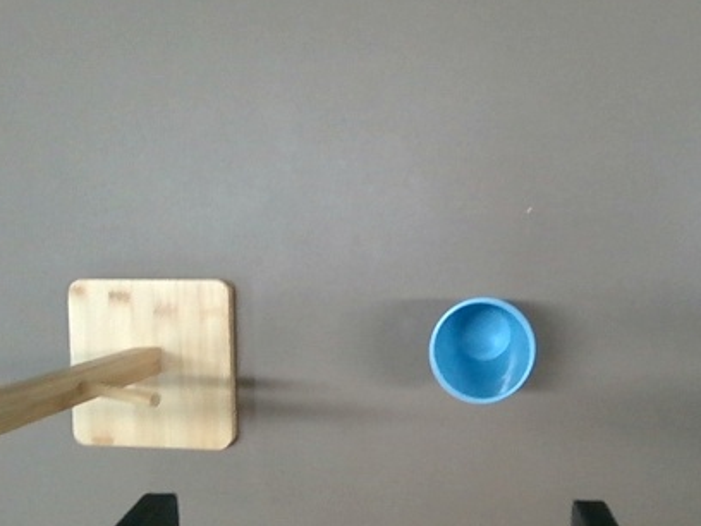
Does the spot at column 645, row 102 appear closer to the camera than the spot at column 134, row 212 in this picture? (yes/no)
Yes

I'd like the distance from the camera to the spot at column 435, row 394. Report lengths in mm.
603

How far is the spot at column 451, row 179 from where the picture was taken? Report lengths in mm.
595

